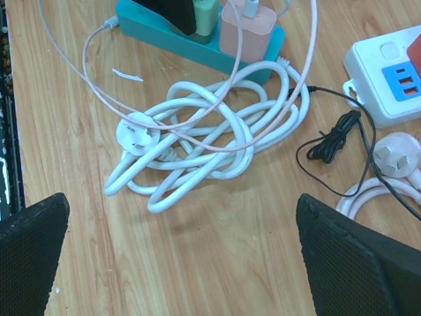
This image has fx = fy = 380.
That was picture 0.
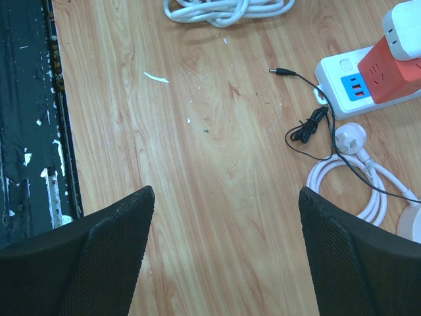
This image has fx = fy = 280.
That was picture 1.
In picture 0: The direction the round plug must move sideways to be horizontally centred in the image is right.
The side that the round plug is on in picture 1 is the right.
